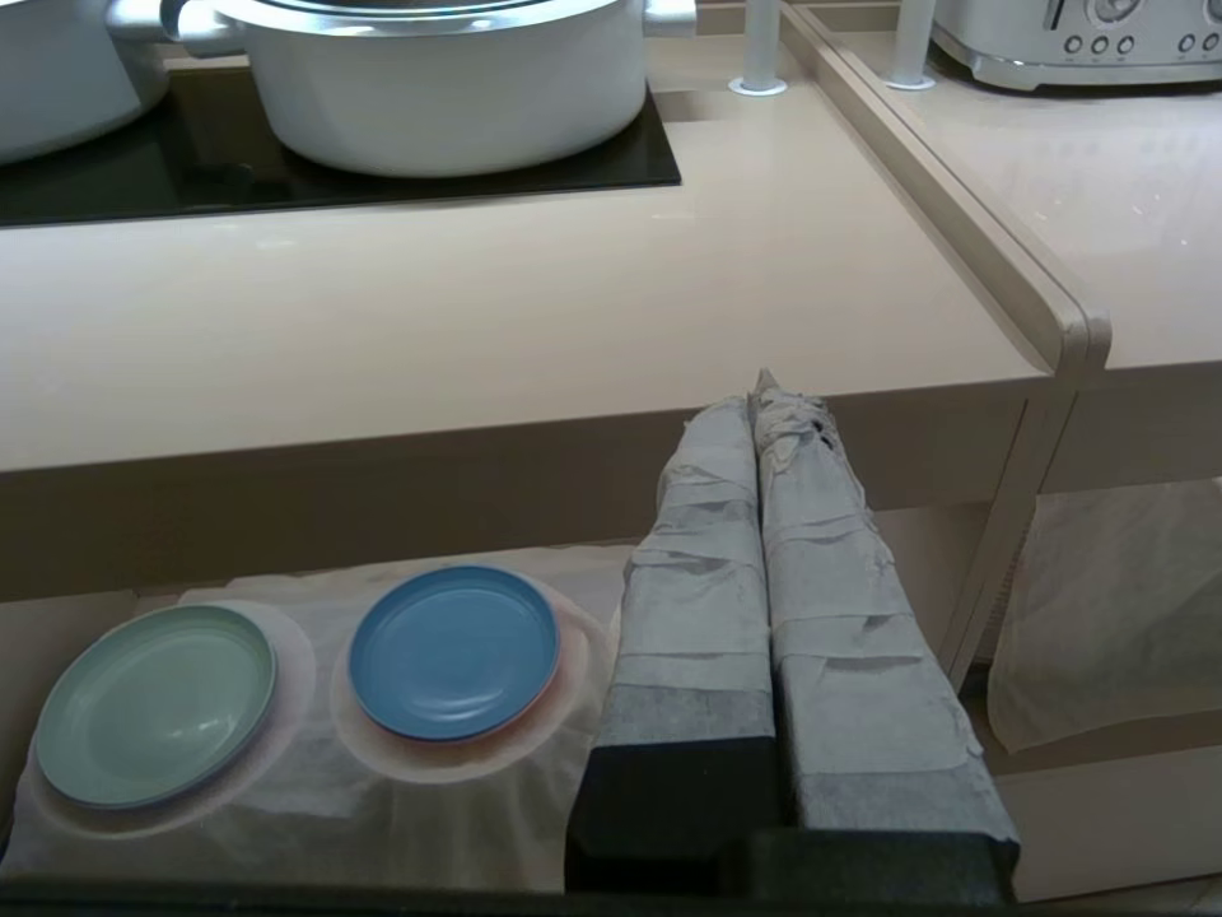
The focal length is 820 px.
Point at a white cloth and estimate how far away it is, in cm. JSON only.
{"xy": [1217, 594], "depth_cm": 77.4}
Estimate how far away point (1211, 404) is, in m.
0.461
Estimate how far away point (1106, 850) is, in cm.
93.4
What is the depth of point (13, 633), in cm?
71.1
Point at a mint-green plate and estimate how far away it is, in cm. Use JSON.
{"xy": [158, 698], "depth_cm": 74.2}
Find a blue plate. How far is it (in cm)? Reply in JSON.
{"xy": [453, 651], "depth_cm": 77.6}
